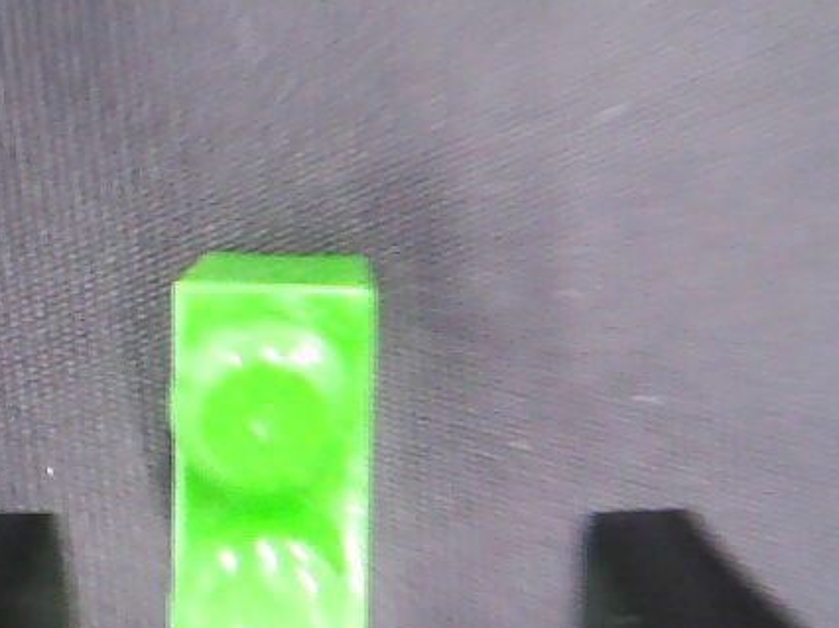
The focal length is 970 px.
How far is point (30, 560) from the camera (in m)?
0.10
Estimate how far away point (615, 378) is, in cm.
18.6
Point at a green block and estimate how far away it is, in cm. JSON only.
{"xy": [272, 380], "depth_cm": 13.8}
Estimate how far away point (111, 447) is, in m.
0.19
